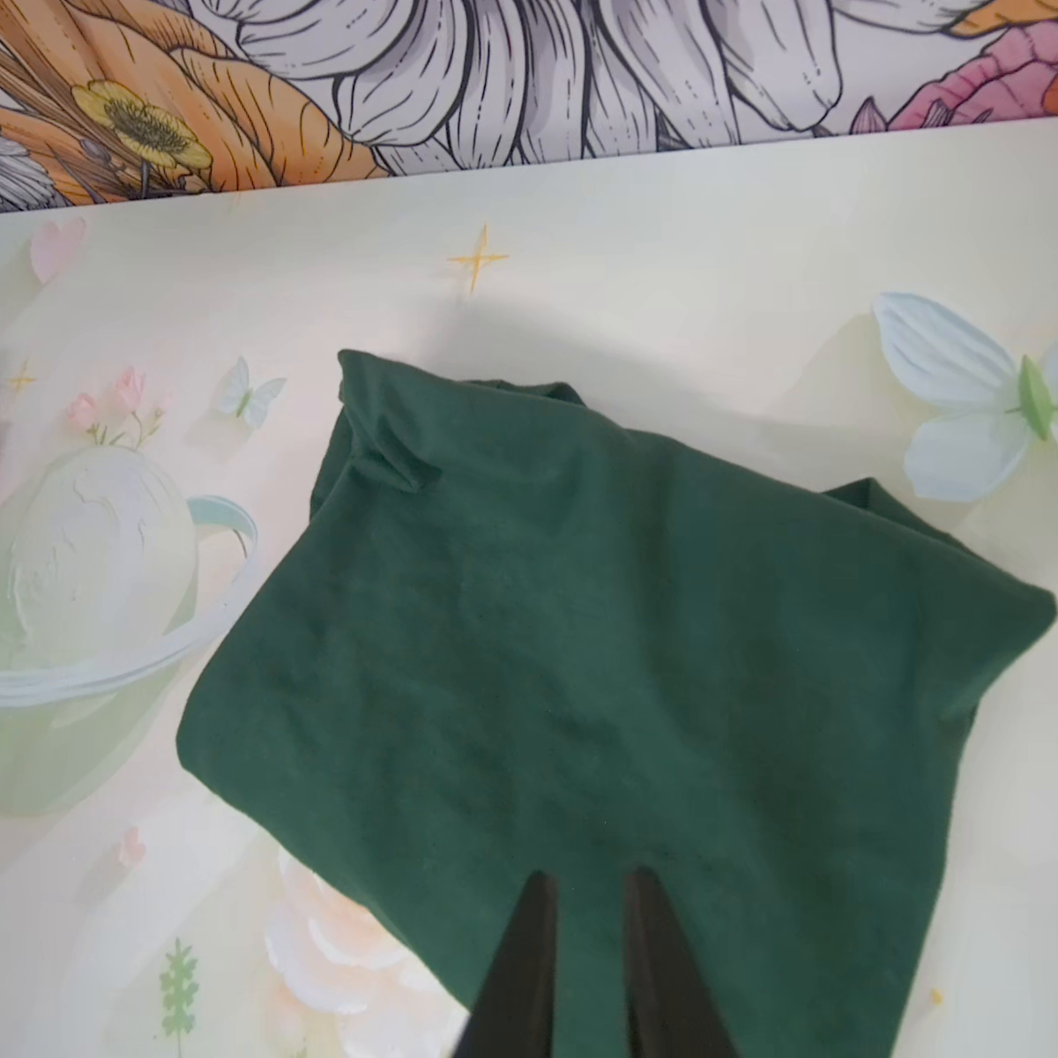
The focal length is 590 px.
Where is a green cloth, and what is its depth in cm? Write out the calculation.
Pixel: (578, 655)
Edges: (257, 595), (944, 856)
Size in the image = sqrt((944 - 257)^2 + (856 - 595)^2) = 735 px
True size: about 28.0 cm
Depth = focal length * true size / size in the image = 590 * 28.0 / 735 = 22.5 cm
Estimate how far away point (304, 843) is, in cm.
23.1
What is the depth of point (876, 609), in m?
0.205
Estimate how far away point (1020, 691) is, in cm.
20.5
